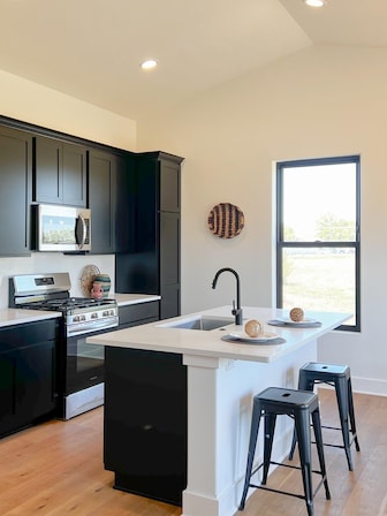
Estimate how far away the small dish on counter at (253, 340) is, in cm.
281.8
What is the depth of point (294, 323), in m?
3.42
